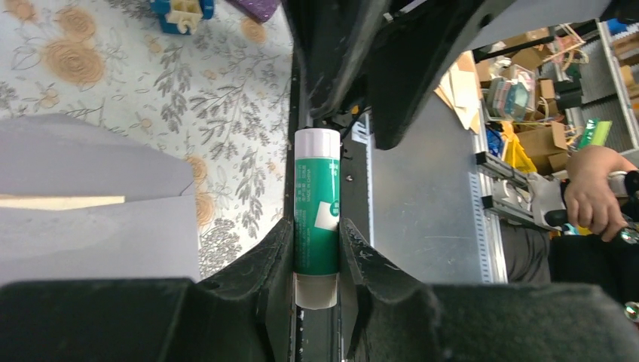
[INFO] length estimate for the green glue stick: 7.4cm.
[INFO] the green glue stick breadth: 1.8cm.
[INFO] spatial distance the green glue stick at (316, 268) to the light grey envelope at (129, 239): 23.5cm.
[INFO] closer: the green glue stick or the light grey envelope: The green glue stick.
